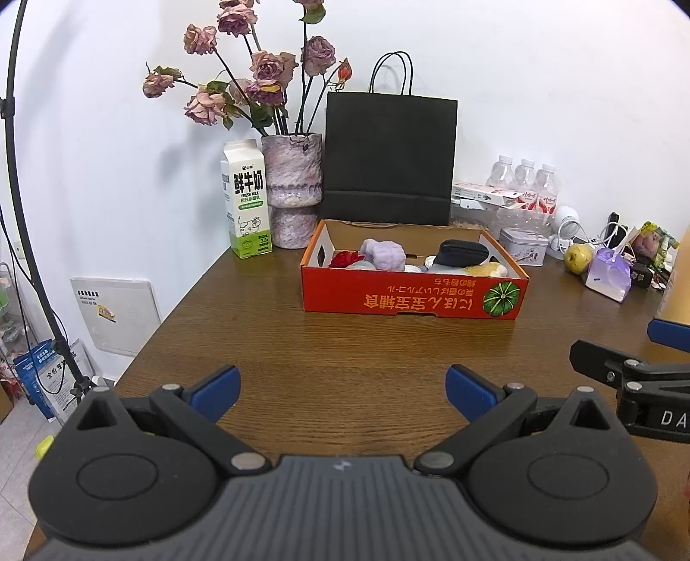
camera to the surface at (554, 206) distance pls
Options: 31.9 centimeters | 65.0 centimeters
65.0 centimeters
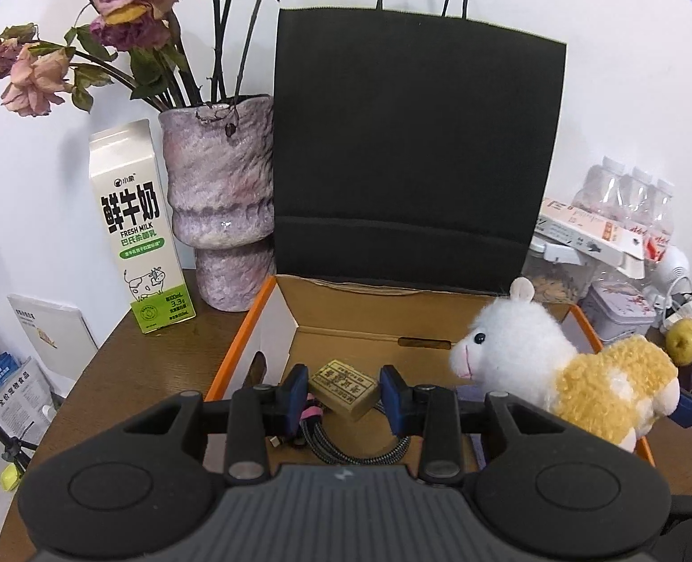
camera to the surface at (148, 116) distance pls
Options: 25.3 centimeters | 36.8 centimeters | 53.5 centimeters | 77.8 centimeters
36.8 centimeters
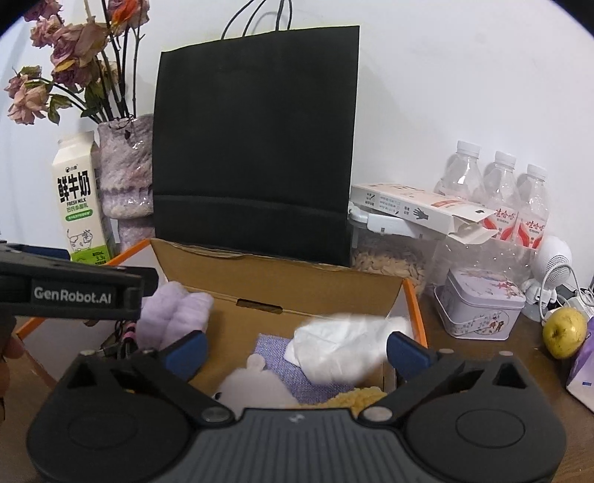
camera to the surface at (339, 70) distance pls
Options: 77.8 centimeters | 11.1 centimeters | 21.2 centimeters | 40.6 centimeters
21.2 centimeters
